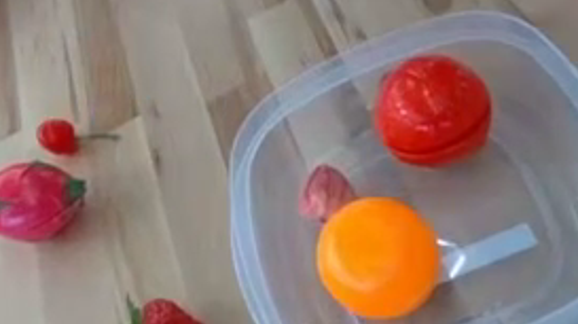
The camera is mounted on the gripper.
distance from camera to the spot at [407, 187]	13.7 inches
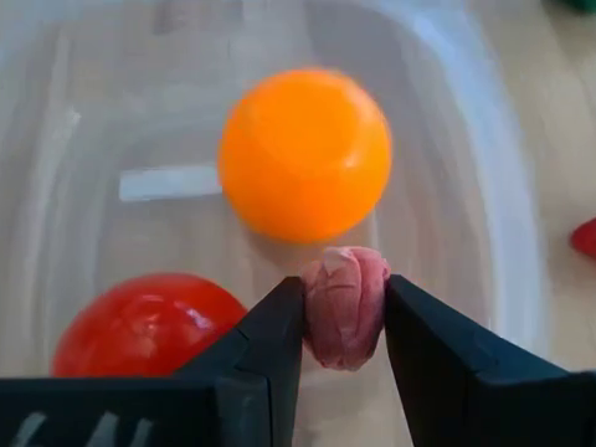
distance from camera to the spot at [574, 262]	6.0 inches
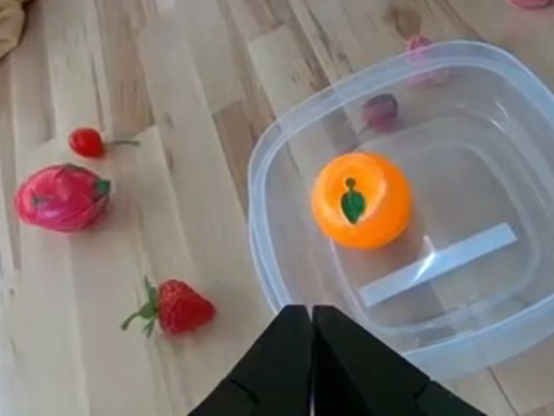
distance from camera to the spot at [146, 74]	18.7 inches
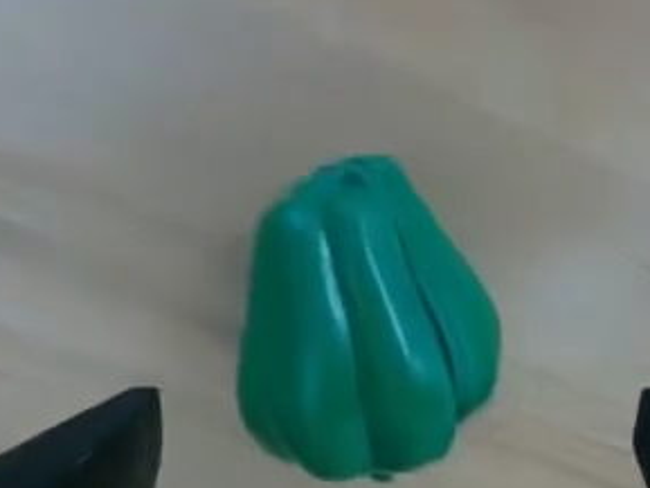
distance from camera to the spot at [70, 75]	5.6 inches
